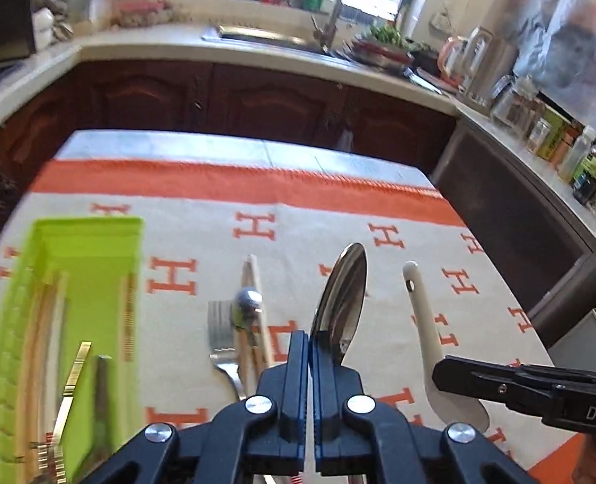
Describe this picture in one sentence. A black gripper reaches over a kitchen table holding assorted utensils and a green tray, with counters and a sink in the background.
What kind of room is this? It is a kitchen.
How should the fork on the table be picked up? By its handle, away from the prongs.
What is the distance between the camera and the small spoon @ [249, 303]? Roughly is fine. Estimated at 28cm.
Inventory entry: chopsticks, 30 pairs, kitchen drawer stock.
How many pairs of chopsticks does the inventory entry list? 30 pairs
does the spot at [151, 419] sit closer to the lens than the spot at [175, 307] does Yes.
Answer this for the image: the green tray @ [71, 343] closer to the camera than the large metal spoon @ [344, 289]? No.
